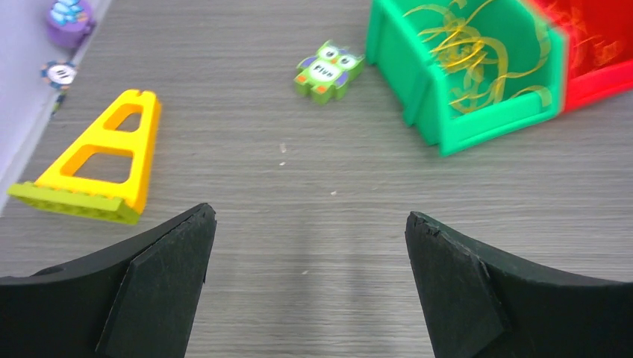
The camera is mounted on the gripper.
Should the hand be moved left or right to match up with the green bin @ (422, 83)? -> right
Am I, at my fingertips, closer than 20cm to the red bin @ (594, 22)? -> no
What distance along the pointing axis separates the jaws from the green bin @ (422, 83)? -> 14.8cm
How far must the end effector move forward until its tips are level with the yellow triangle @ (101, 139)? -> 13.8cm
Give the lateral move that would center the gripper on the yellow triangle @ (101, 139). -> left 19.6cm
